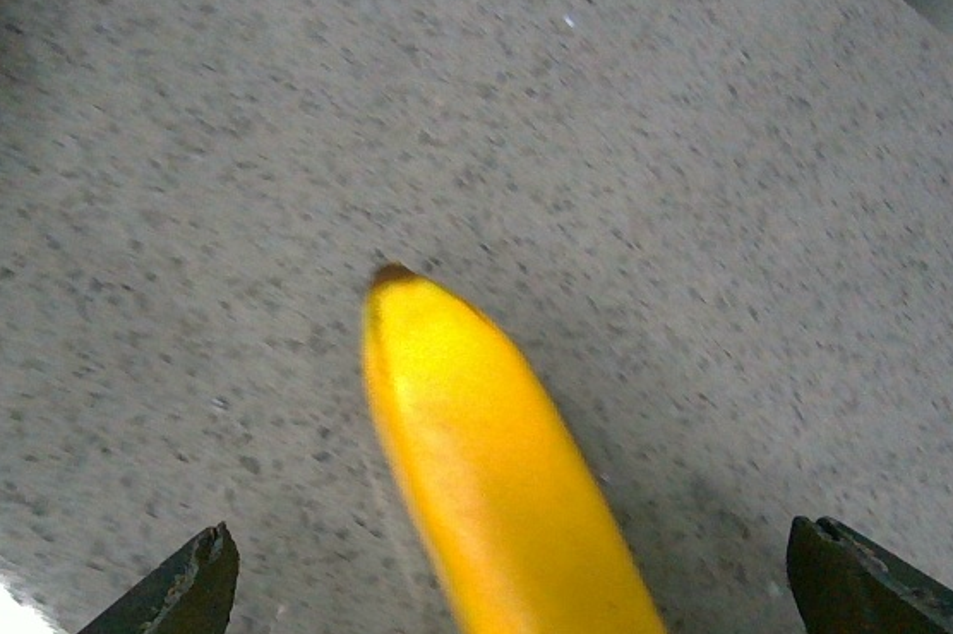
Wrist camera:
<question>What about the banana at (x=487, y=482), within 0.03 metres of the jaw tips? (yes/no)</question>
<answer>Yes</answer>
